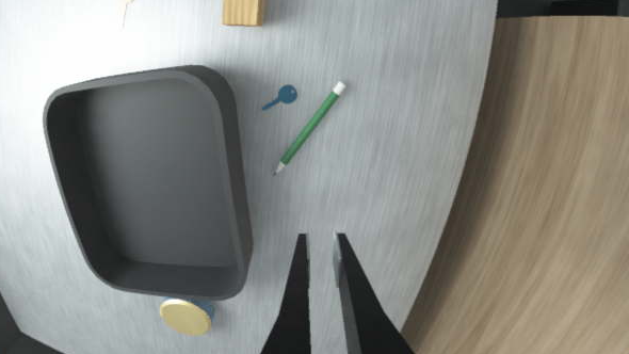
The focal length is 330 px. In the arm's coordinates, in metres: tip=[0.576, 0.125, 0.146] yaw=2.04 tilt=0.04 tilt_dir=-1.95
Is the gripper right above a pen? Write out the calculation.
Pen: pixel (311, 126)
Going straight down, the gripper lands at: (312, 124)
Offset right in the image ≈ -0.001 m
Offset up in the image ≈ -0.003 m
Image right, in the arm's axes = (cos(yaw), sin(yaw)) = (cos(2.04), sin(2.04)) = (-0.452, 0.892)
Image up, in the arm's axes = (-sin(yaw), cos(yaw)) = (-0.892, -0.452)
Move = offset right * image right + offset up * image up = -0.001 * (-0.452, 0.892) + (-0.003) * (-0.892, -0.452) = (0.003, 0.000) m
Target = tip + move = (0.576, 0.125) + (0.003, 0.000) = (0.579, 0.125) m
Distance to move = sqrt(0.003^2 + 0.000^2) = 0.003 m
Lined up (within 0.02 m)? 0.003 < 0.02, so yes
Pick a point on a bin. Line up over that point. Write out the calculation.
Bin: pixel (154, 180)
Going straight down, the gripper lands at: (312, 124)
Offset right in the image ≈ -0.204 m
Offset up in the image ≈ -0.076 m
Image right, in the arm's axes = (cos(yaw), sin(yaw)) = (cos(2.04), sin(2.04)) = (-0.452, 0.892)
Image up, in the arm's axes = (-sin(yaw), cos(yaw)) = (-0.892, -0.452)
Move = offset right * image right + offset up * image up = -0.204 * (-0.452, 0.892) + (-0.076) * (-0.892, -0.452) = (0.160, -0.148) m
Target = tip + move = (0.576, 0.125) + (0.160, -0.148) = (0.736, -0.023) m
Distance to move = sqrt(0.160^2 + (-0.148)^2) = 0.218 m
Lined up to begin with (within 0.02 m)? 0.218 >= 0.02, so no
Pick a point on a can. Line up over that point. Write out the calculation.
Can: pixel (188, 315)
Going straight down, the gripper lands at: (312, 124)
Offset right in the image ≈ -0.186 m
Offset up in the image ≈ -0.287 m
Image right, in the arm's axes = (cos(yaw), sin(yaw)) = (cos(2.04), sin(2.04)) = (-0.452, 0.892)
Image up, in the arm's axes = (-sin(yaw), cos(yaw)) = (-0.892, -0.452)
Move = offset right * image right + offset up * image up = -0.186 * (-0.452, 0.892) + (-0.287) * (-0.892, -0.452) = (0.340, -0.036) m
Target = tip + move = (0.576, 0.125) + (0.340, -0.036) = (0.916, 0.089) m
Distance to move = sqrt(0.340^2 + (-0.036)^2) = 0.342 m
Lined up to begin with (within 0.02 m)? 0.342 >= 0.02, so no
